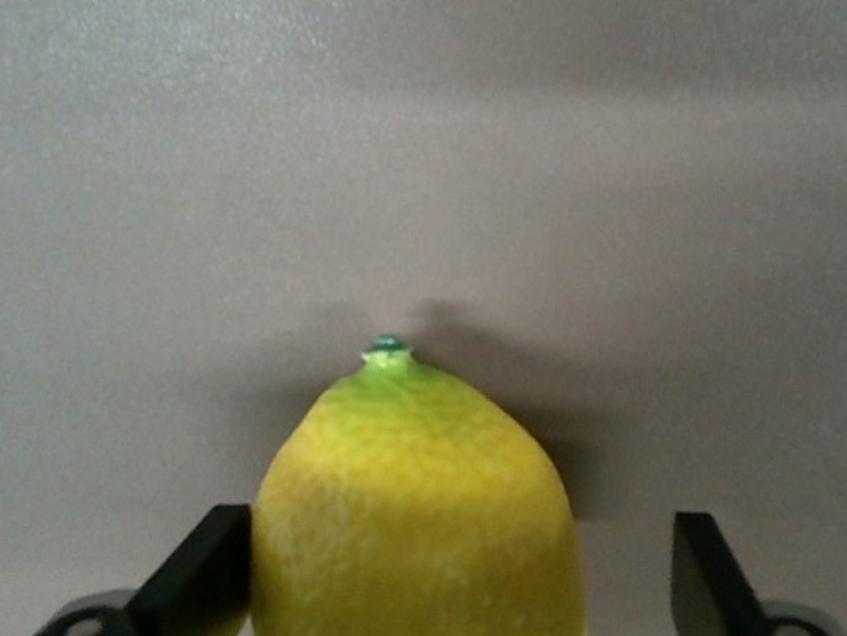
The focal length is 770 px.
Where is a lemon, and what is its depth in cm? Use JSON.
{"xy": [419, 591], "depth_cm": 11.8}
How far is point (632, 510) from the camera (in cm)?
17.1
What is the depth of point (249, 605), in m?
0.137
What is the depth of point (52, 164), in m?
0.149
